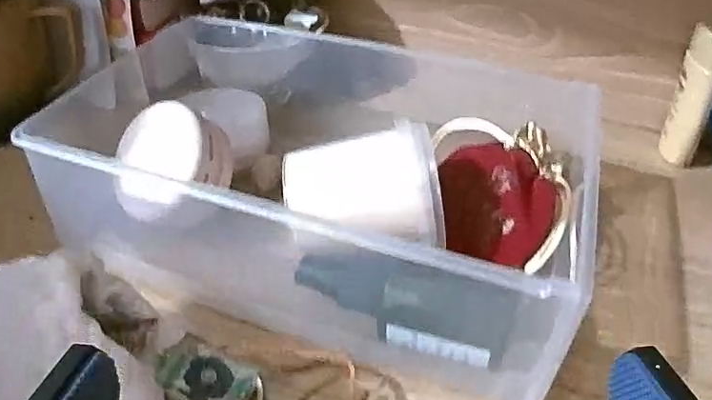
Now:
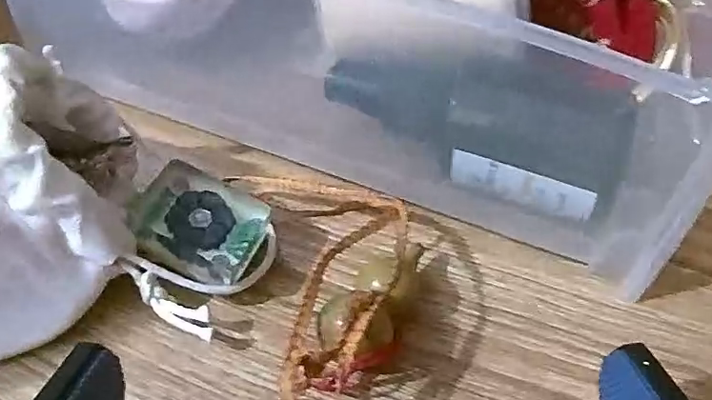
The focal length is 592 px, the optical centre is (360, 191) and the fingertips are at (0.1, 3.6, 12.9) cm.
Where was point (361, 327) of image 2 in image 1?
out of view
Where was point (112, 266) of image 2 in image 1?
out of view
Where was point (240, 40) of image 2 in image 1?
[228, 231]
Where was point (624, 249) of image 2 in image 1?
[517, 386]
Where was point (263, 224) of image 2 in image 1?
[254, 379]
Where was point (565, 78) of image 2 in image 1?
[463, 273]
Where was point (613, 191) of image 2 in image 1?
[505, 346]
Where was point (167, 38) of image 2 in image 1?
[170, 227]
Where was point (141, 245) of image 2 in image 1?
[167, 394]
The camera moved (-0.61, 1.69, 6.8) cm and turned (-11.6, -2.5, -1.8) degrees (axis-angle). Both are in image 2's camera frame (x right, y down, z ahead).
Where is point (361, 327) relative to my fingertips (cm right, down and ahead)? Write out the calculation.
Same point in image 1: out of view, so can't triangulate
Depth by eye ≈ 13.1 cm
Right of the camera = (x - centre x) · depth / focal length = (361 - 360) · 13.1 / 592 = 0.0 cm
Down from the camera = (y - centre y) · depth / focal length = (327 - 191) · 13.1 / 592 = 3.0 cm
Offset = (right, down, depth) - fingertips = (0.0, 3.0, 13.1) - (0.1, 3.6, 12.9) = (-0.1, -0.6, 0.2) cm
Between the fingers? yes
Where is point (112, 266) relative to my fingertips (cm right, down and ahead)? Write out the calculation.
Same point in image 1: out of view, so can't triangulate
Depth by eye ≈ 14.6 cm
Right of the camera ≈ -6.5 cm
Down from the camera ≈ 2.0 cm
Offset = (right, down, depth) - fingertips = (-6.5, 2.0, 14.6) - (0.1, 3.6, 12.9) = (-6.6, -1.6, 1.7) cm
Between the fingers? no
